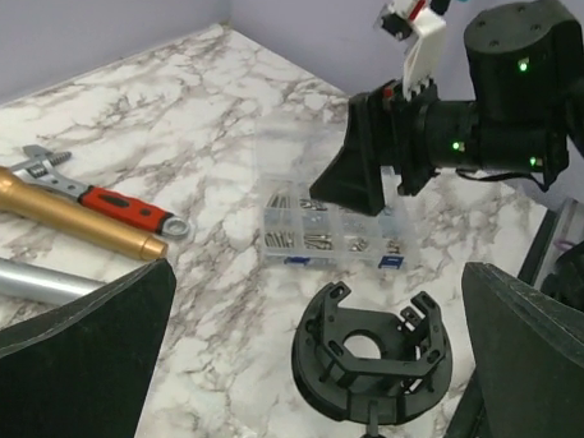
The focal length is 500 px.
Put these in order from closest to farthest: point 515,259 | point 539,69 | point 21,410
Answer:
1. point 21,410
2. point 539,69
3. point 515,259

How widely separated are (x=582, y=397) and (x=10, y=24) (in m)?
0.786

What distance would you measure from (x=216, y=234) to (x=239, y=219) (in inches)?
1.58

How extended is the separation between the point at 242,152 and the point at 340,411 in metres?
0.505

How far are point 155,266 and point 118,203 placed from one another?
19.88 inches

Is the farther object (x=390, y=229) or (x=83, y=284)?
(x=390, y=229)

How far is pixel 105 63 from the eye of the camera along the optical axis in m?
0.843

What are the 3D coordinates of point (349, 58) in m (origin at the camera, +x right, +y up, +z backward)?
(0.108, 0.300, -0.924)

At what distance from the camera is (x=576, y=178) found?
79.6 centimetres

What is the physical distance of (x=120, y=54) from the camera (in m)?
0.861

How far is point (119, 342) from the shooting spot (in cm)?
11.7

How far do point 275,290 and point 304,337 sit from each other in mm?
271

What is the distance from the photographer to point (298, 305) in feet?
1.905

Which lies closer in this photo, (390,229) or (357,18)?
(390,229)

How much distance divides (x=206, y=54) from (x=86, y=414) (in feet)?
2.922

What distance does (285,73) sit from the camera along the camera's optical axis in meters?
0.929

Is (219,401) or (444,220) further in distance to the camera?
(444,220)

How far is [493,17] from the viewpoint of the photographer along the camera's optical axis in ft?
1.063

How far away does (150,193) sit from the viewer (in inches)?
26.01

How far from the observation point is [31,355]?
0.282ft

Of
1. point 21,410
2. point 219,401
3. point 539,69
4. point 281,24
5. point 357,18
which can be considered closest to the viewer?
point 21,410

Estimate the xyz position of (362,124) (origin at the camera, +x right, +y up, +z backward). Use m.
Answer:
(0.055, 0.073, -0.383)

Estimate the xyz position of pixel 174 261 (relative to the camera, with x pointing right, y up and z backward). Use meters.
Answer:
(-0.134, -0.049, -0.594)
